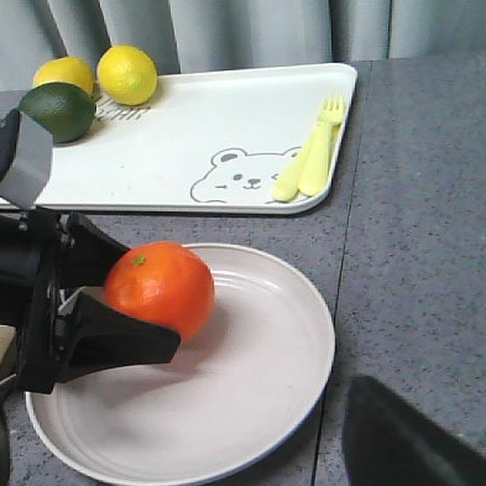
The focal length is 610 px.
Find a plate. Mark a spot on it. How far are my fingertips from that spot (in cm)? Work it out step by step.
Where the fingertips would meet: at (186, 429), depth: about 11.7 cm
Plate: at (273, 390), depth: about 36.5 cm
Forward = object depth - fingertip depth = 36.5 - 11.7 = 24.8 cm
Right of the fingertips: about 5.9 cm
Down from the fingertips: about 4.4 cm
Straight-line distance = sqrt(forward^2 + right^2 + down^2) = sqrt(24.8^2 + 5.9^2 + 4.4^2) = 25.9 cm
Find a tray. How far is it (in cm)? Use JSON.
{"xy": [187, 147], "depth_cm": 62.1}
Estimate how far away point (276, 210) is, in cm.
49.8
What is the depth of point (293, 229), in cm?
48.6
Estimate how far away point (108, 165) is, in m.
0.631
